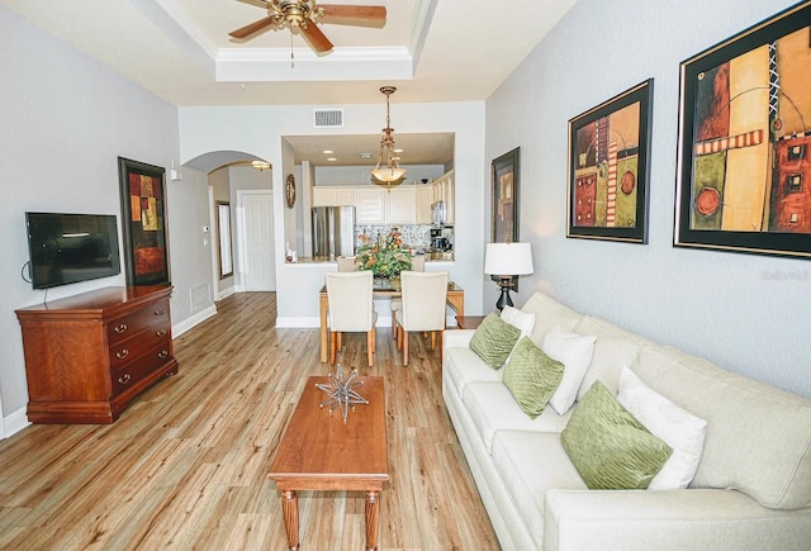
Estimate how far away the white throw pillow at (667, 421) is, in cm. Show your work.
Edges: (627, 366), (669, 490)
True size ~ 41.6 cm
Size in the image = sqrt((669 - 627)**2 + (490 - 366)**2) = 131 px
Focal length ~ 450 px
Depth = focal length * true size / size in the image = 450 * 41.6 / 131 = 142.9 cm
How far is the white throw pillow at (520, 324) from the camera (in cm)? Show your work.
Edges: (500, 315), (534, 326)
True size ~ 24.0 cm
Size in the image = sqrt((534 - 500)**2 + (326 - 315)**2) = 36 px
Depth = focal length * true size / size in the image = 450 * 24.0 / 36 = 300.0 cm
